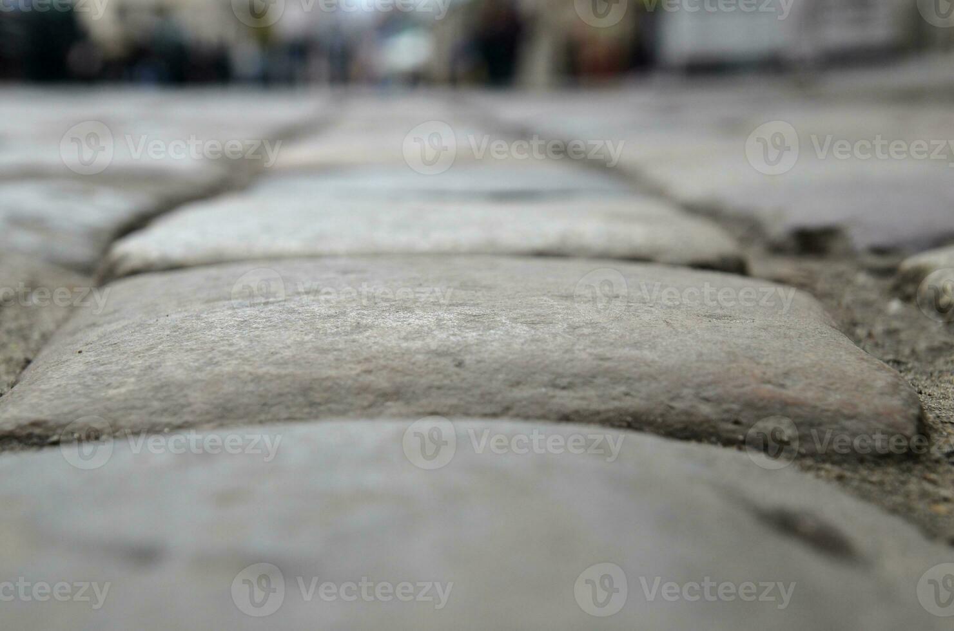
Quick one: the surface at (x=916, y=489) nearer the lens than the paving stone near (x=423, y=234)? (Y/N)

Y.

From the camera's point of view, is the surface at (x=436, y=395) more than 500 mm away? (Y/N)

N.

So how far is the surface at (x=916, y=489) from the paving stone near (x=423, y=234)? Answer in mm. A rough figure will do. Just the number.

175

